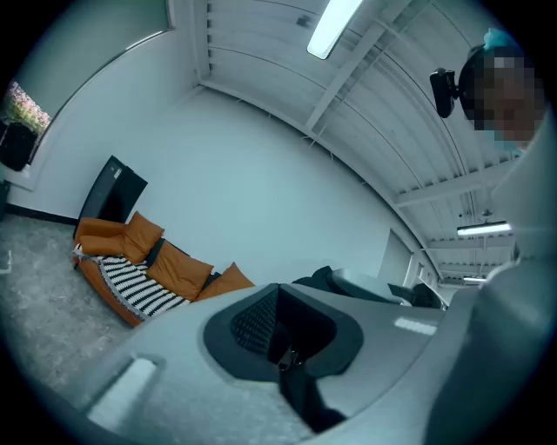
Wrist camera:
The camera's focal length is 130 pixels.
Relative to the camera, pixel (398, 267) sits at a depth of 2.04 m.
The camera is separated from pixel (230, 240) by 1.36 m.
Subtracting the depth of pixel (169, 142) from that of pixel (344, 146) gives 0.42 m.
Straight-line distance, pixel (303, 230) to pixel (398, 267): 2.31 m.
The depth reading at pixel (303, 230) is 1.60 m.
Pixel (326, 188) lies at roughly 1.78 m from the camera.
